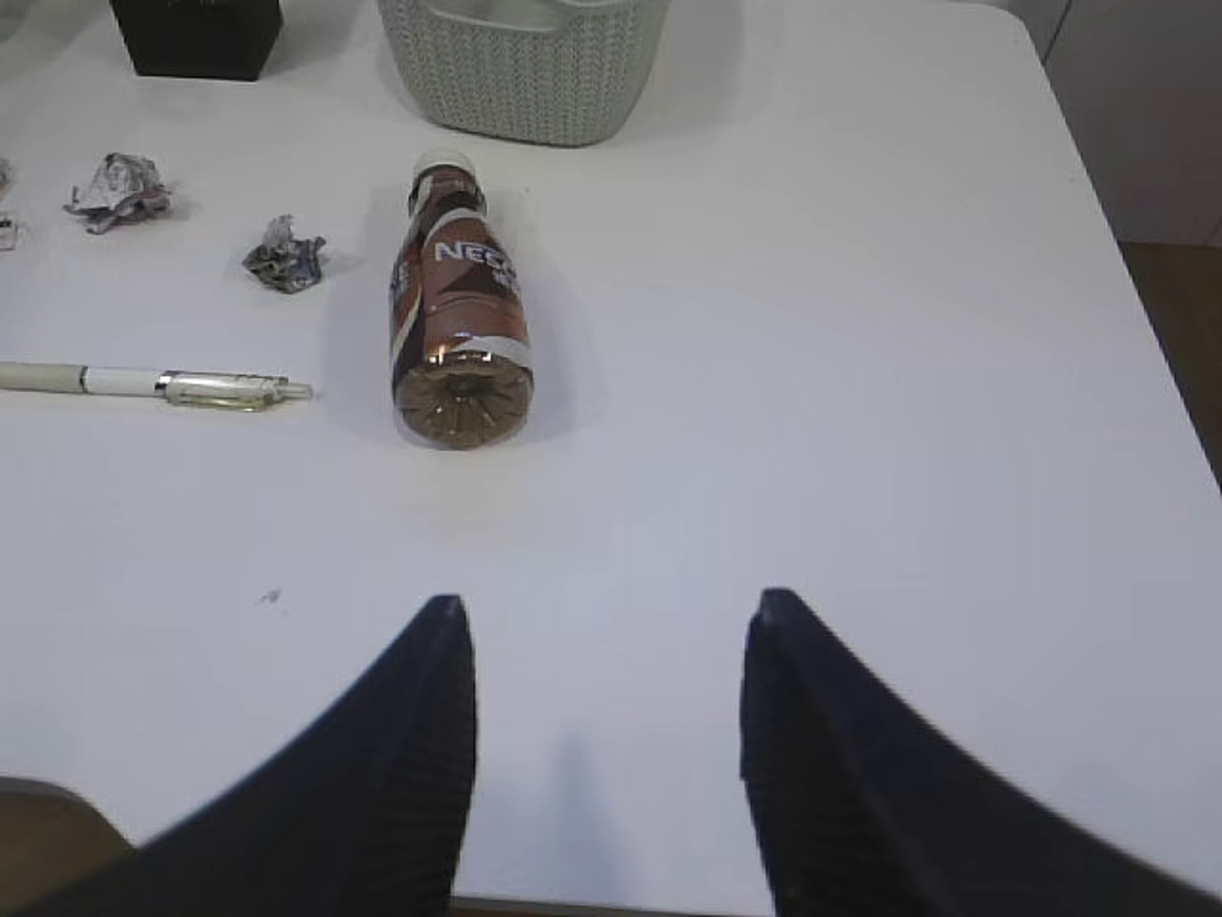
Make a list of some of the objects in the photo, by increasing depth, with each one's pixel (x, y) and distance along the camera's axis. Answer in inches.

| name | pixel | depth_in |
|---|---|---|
| brown plastic bottle | [463, 379] | 14.7 |
| white pen | [233, 392] | 16.1 |
| crumpled foil ball | [285, 264] | 17.9 |
| crumpled foil ball | [125, 188] | 18.4 |
| gray plastic basket | [568, 73] | 19.4 |

